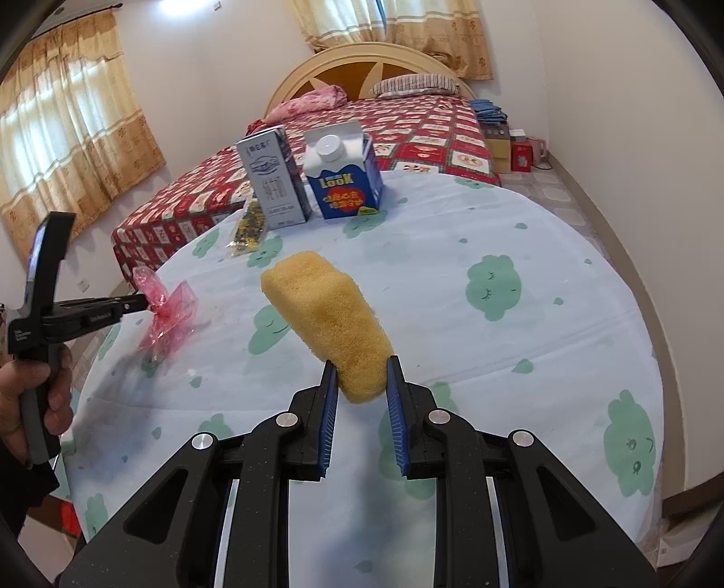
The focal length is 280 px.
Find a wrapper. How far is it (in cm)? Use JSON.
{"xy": [169, 311], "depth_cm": 24.1}
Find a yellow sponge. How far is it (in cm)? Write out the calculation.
Location: (327, 316)
Endpoints: (306, 345), (364, 298)
Size in pixels = √((364 − 306)² + (345 − 298)²) = 75 px
Physical size ≈ 3.3 cm
Distance from the camera = focal length × physical size ÷ size in pixels = 280 × 3.3 ÷ 75 = 12.3 cm
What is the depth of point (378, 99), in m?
1.749
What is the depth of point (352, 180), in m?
0.296
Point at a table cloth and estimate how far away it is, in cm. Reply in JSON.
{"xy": [497, 326], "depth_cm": 16.9}
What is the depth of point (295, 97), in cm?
204.8
